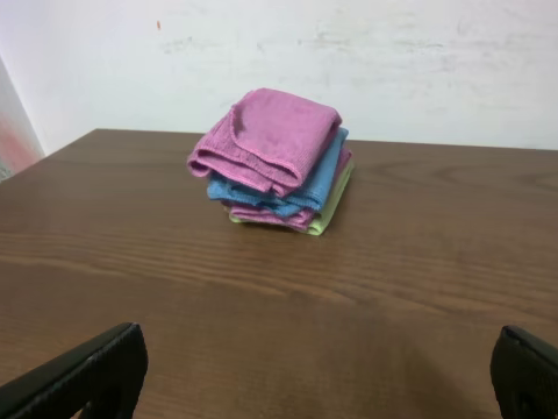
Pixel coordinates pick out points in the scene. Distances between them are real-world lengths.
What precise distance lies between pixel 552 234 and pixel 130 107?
734 millimetres

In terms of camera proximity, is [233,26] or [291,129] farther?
[233,26]

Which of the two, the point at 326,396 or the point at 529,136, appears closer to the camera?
the point at 326,396

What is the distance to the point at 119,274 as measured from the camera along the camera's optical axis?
15.23 inches

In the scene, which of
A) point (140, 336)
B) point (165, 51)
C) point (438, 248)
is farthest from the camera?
point (165, 51)

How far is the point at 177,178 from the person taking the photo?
551 mm

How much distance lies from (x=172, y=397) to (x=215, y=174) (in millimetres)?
201

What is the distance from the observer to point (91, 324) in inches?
13.17

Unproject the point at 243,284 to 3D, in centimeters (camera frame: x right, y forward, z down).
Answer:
(-3.2, 35.6, 7.0)

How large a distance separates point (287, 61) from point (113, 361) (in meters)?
0.61

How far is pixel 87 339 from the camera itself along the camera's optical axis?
32.2 cm

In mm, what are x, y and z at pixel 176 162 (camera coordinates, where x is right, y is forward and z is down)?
(-156, 598, -72)

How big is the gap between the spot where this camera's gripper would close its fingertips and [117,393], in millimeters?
46

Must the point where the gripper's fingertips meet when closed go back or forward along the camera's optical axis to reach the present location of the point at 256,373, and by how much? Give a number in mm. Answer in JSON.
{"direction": "forward", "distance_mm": 183}

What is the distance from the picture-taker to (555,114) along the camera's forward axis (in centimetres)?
53.3

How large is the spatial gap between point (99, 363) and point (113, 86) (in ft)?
2.54

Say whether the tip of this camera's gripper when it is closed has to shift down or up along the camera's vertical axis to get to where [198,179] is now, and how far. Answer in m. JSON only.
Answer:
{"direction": "up", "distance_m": 0.075}

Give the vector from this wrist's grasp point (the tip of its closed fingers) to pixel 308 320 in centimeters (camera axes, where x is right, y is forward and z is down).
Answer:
(1.7, 21.7, 5.8)

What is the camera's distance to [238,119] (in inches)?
14.93

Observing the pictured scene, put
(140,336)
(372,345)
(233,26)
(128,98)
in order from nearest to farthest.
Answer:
(140,336) < (372,345) < (233,26) < (128,98)

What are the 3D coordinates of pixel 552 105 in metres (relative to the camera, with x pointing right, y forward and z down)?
(0.414, 0.528, -0.158)

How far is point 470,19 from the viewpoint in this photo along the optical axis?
51.5 centimetres

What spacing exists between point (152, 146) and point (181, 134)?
0.201 ft

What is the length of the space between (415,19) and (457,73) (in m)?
0.10

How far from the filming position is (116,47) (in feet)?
2.33

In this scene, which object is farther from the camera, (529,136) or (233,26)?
(233,26)

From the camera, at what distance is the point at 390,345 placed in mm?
284
